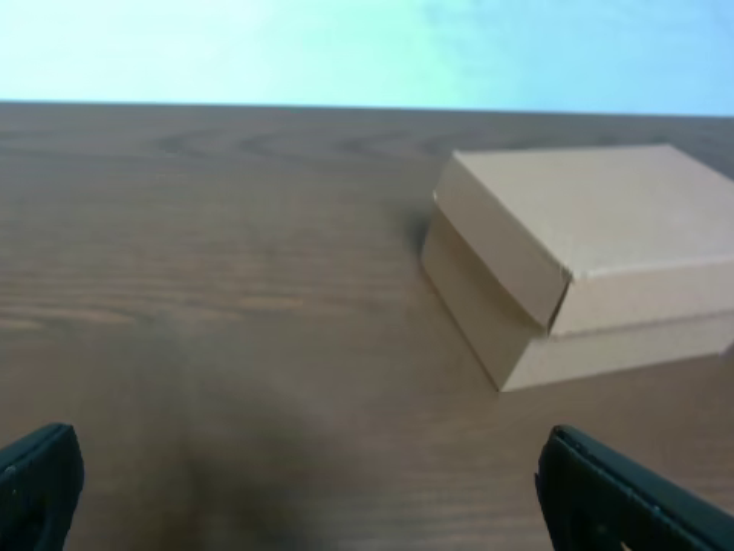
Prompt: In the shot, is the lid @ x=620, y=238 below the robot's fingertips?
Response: No.

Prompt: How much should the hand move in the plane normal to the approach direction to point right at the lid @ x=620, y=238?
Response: Right: 17.5 cm, down: 3.0 cm.

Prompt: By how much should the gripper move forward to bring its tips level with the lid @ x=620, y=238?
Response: Approx. 18.6 cm.

